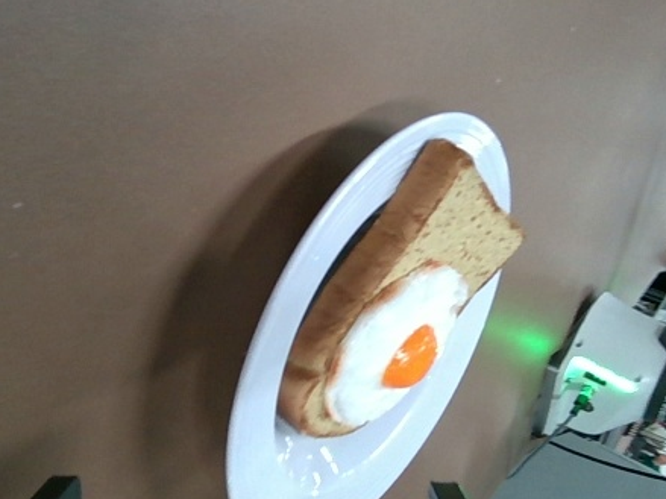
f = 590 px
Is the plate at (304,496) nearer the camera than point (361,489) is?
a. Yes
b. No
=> a
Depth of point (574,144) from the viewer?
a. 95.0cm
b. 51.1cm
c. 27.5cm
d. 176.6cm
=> b
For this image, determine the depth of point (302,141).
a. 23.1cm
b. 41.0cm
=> a
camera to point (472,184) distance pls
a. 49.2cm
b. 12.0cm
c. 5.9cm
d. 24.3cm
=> d
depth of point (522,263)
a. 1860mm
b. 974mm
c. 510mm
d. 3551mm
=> c
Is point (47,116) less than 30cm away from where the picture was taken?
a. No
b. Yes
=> b
